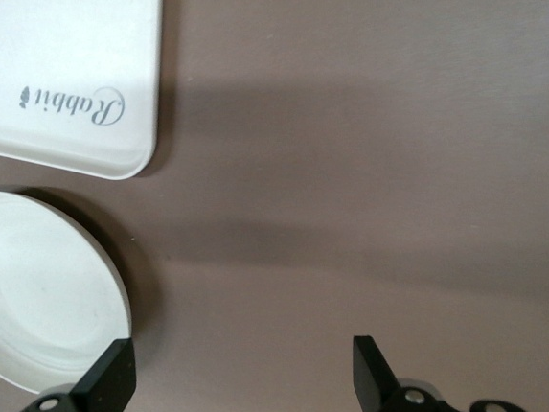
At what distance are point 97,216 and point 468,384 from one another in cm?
30.9

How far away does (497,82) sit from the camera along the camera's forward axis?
0.207 m

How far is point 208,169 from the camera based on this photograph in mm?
260

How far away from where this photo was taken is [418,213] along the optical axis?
238mm

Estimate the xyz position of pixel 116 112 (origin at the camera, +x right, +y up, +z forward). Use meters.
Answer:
(-0.111, 0.066, 0.259)

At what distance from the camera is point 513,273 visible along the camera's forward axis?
237 mm

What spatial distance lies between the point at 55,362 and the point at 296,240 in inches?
10.65

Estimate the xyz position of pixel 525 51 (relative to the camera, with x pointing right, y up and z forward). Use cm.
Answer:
(13.5, 8.3, 20.0)

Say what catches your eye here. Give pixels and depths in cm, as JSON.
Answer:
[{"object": "plate", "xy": [27, 292], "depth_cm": 33.2}]

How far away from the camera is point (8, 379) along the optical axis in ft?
1.129

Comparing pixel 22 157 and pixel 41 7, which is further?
pixel 22 157

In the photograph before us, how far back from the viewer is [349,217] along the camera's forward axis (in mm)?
249

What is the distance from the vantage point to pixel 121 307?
12.16 inches

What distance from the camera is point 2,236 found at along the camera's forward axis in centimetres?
31.7

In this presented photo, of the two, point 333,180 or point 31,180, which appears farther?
point 31,180

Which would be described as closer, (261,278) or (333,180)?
(333,180)

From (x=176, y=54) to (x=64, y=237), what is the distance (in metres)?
0.177

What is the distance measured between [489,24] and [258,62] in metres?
0.129
